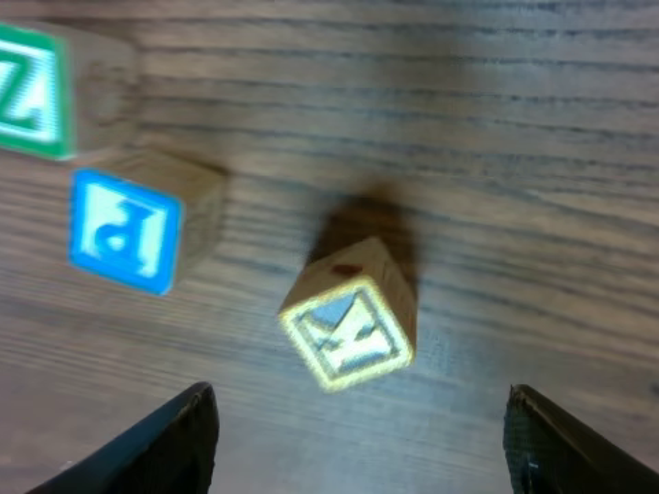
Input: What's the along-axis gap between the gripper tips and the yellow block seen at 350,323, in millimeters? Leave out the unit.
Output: 28
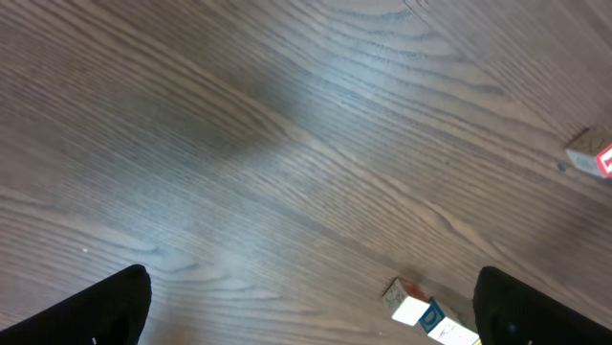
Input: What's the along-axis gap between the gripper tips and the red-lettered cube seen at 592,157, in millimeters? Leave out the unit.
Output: 188
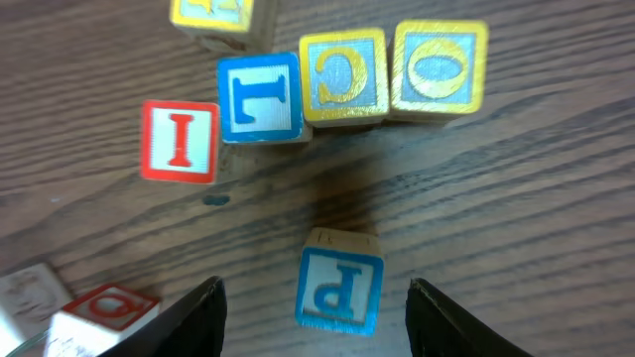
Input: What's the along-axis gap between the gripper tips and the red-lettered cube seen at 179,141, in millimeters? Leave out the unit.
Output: 41
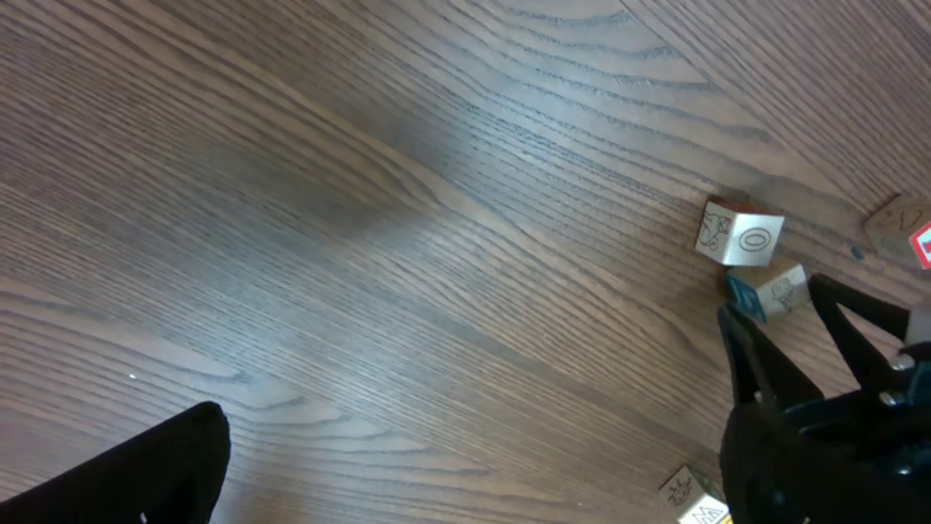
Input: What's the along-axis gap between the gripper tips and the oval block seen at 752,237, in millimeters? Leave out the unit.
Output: 173
